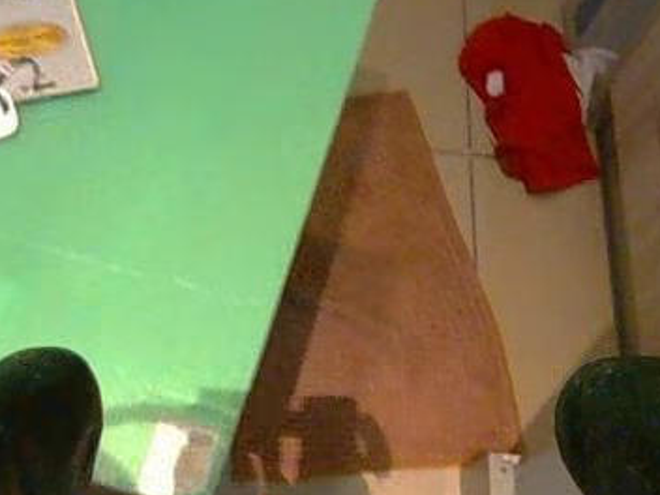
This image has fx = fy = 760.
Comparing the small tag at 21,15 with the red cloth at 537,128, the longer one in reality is the red cloth.
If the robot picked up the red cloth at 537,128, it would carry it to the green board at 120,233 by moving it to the left in the frame.
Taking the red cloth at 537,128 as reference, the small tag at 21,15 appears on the left side in the photo.
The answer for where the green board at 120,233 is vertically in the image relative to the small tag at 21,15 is down.
